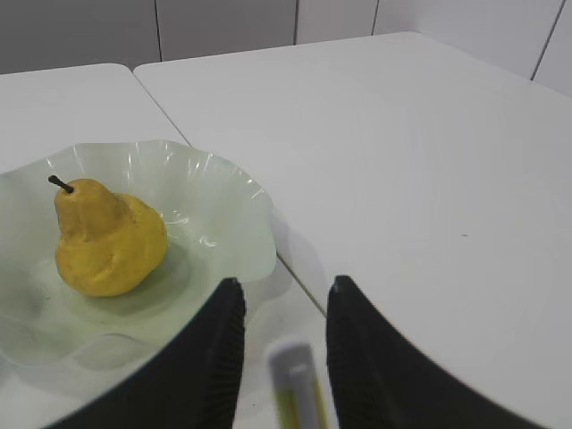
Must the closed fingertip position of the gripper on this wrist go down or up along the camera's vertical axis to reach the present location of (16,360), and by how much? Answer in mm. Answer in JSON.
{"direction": "down", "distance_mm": 56}

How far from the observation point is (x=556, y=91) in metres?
0.737

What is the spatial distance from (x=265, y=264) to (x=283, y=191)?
159mm

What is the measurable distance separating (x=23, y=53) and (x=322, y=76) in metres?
0.752

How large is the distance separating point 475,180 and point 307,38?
0.968 meters

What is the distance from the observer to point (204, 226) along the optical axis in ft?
1.232

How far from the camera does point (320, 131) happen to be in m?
0.556

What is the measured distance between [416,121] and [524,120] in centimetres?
16.5

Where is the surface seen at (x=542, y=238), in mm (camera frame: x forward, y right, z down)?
(417, 240, 38)

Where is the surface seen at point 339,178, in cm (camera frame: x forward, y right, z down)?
(47.2, 5.5, -2.1)

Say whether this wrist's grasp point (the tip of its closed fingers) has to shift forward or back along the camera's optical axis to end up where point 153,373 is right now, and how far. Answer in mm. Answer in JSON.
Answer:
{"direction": "back", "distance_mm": 47}

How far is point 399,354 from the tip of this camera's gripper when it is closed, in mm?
47

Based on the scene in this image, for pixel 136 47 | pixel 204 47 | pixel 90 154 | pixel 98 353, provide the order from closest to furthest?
pixel 98 353, pixel 90 154, pixel 136 47, pixel 204 47

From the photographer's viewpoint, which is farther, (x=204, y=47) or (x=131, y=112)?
(x=204, y=47)

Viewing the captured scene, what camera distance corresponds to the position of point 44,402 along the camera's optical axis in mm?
256

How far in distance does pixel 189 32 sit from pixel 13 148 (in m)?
0.826

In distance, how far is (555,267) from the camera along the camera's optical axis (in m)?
0.384

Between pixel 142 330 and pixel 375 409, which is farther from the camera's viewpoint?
pixel 142 330

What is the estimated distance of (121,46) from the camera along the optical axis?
3.702 feet

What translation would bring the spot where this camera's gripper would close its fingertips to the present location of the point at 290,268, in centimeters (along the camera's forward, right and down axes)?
(23.8, 0.4, 3.3)

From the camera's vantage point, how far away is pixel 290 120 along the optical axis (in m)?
0.577

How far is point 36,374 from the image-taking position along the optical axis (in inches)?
10.62

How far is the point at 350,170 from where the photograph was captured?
0.487 meters

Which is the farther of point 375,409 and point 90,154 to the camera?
point 90,154

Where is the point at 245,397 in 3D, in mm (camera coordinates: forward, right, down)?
(269, -26, 122)

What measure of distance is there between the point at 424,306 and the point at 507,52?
2.115ft

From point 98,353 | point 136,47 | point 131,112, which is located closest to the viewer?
point 98,353
